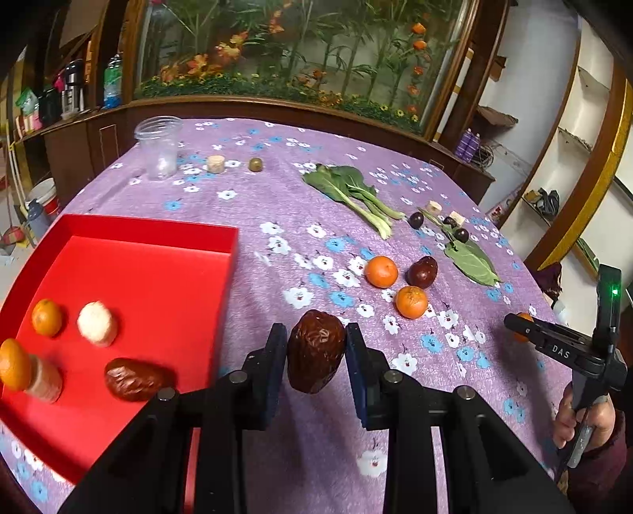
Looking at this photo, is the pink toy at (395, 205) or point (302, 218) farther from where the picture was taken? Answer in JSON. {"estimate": null}
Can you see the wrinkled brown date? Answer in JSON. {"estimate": true}
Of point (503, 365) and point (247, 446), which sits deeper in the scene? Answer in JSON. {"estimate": "point (503, 365)"}
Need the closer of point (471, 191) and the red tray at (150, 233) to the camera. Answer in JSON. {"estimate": "red tray at (150, 233)"}
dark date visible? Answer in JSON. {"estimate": true}
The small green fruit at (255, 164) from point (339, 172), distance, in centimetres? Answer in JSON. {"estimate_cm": 14}
